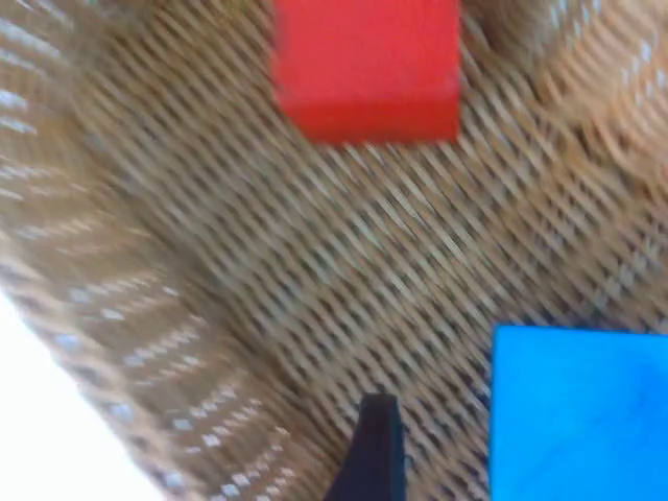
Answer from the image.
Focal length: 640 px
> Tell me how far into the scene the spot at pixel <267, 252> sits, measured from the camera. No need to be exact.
roughly 24 centimeters
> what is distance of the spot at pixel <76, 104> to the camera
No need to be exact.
roughly 25 centimeters
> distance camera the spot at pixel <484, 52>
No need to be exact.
roughly 23 centimeters
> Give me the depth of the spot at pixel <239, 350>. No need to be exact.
roughly 23 centimeters
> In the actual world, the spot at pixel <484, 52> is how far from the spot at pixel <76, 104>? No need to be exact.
roughly 15 centimeters
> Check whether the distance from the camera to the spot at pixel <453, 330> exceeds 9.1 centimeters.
yes
